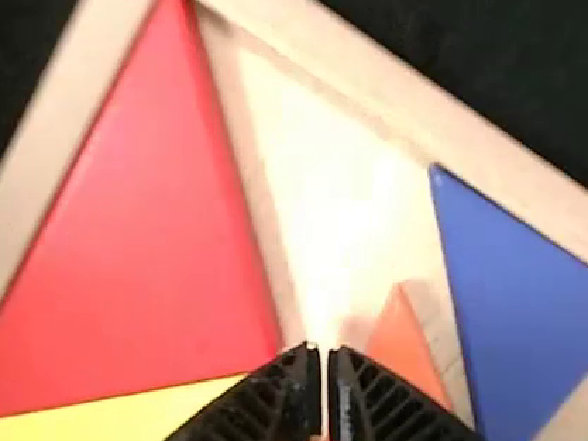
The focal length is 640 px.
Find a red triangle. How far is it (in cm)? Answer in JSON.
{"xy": [134, 264], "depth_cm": 12.4}
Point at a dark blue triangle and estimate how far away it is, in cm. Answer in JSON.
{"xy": [521, 306], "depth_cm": 12.6}
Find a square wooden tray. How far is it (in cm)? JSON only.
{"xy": [563, 206], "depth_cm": 11.9}
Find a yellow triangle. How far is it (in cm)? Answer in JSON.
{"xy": [78, 438], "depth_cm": 13.6}
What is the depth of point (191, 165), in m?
0.12
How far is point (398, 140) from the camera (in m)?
0.12
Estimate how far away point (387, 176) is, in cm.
12.3
